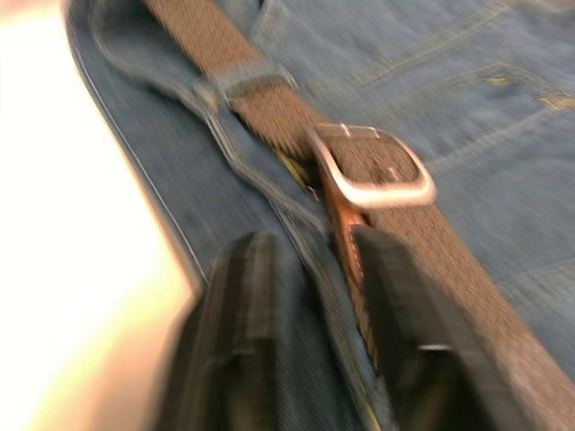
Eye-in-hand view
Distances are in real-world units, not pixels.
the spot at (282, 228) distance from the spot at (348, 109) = 7.8 cm
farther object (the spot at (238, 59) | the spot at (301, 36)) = The spot at (301, 36)
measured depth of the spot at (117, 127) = 14.9 cm
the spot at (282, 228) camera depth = 12.0 cm
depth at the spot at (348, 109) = 16.7 cm
